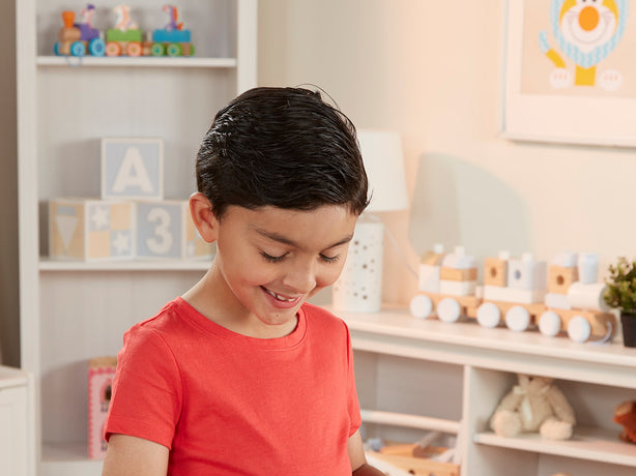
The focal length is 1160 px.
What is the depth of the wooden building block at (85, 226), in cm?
352.3
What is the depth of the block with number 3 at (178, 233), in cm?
360.7
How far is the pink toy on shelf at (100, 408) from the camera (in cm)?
355.3
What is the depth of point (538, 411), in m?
3.051
